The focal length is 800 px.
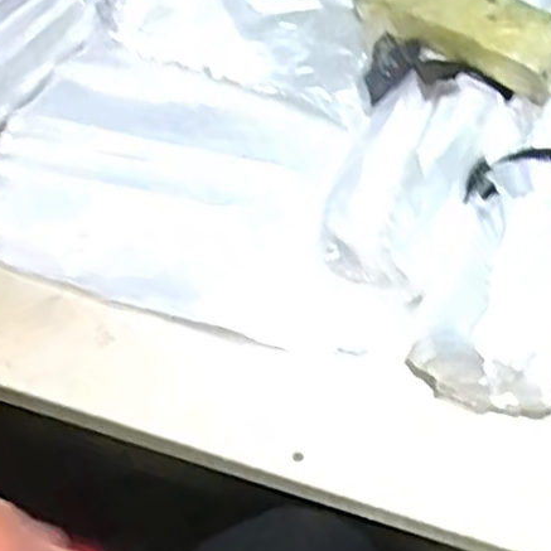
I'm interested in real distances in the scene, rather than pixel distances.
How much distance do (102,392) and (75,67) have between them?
0.28 meters

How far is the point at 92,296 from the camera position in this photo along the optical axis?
0.53m

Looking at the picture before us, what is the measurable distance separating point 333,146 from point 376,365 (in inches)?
6.25

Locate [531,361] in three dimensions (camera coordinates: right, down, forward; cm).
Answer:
(14.4, 4.8, 44.5)

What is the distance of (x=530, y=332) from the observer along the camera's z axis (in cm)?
45.3

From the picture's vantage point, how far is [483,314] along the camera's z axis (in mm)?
456

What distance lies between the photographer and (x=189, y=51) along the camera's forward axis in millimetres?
598

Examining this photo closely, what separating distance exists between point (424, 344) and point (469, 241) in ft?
0.26

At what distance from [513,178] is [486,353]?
128 millimetres

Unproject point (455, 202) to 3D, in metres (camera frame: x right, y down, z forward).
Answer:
(0.115, -0.047, 0.510)

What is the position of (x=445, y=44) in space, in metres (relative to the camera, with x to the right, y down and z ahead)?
(0.121, -0.164, 0.575)

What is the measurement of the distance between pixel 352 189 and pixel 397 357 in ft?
0.36

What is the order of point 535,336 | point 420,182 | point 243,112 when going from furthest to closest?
point 243,112 > point 420,182 > point 535,336

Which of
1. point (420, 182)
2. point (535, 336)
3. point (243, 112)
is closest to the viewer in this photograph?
point (535, 336)

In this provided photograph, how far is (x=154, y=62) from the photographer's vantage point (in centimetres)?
60.3

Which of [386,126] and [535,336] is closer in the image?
[535,336]

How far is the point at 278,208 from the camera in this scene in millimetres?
549

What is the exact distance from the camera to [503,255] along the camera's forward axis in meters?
0.47

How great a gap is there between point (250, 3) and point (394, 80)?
0.13 meters

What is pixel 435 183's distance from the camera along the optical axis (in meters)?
0.51

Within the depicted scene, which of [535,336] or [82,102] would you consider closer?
[535,336]

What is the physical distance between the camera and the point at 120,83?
61.6 centimetres

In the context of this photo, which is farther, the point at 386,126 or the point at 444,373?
the point at 386,126
